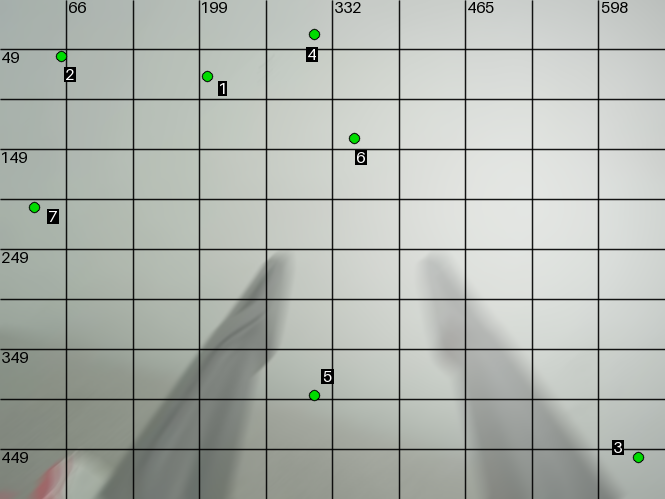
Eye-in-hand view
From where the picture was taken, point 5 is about 66.4 cm away.
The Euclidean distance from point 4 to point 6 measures 19.5 cm.
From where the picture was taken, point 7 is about 75.5 cm away.
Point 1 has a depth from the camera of 63.9 cm.
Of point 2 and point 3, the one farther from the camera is point 2.
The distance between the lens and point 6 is 59.4 cm.
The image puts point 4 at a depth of 58.7 cm.
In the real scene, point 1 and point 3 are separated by 104.7 cm, point to point.
